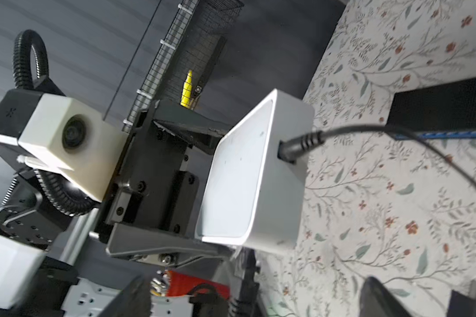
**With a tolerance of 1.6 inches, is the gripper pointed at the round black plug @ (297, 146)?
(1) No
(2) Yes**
(2) Yes

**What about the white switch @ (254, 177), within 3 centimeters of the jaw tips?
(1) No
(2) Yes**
(1) No

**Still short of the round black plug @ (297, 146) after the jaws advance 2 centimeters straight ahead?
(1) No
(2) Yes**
(2) Yes

